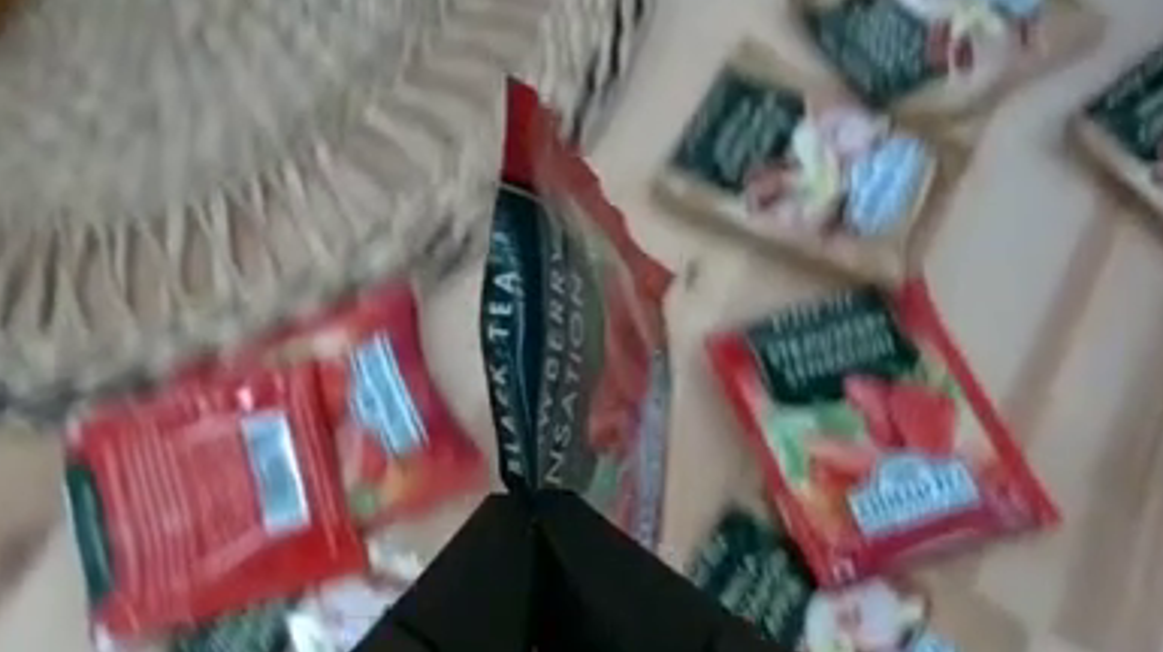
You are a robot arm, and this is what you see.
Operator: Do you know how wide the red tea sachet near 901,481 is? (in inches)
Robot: About 2.5 inches.
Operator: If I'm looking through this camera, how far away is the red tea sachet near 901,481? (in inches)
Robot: Roughly 9.7 inches.
